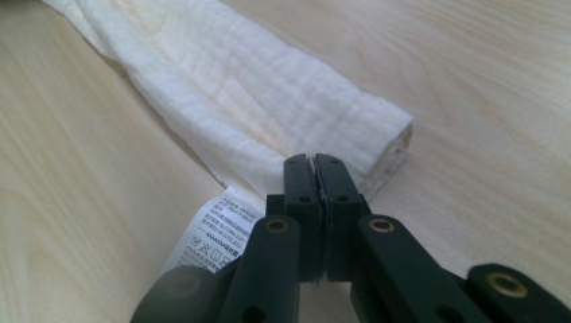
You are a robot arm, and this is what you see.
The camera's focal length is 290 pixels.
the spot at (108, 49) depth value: 17.4 centimeters.
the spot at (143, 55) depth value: 16.5 centimeters.
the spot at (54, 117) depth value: 15.8 centimeters.
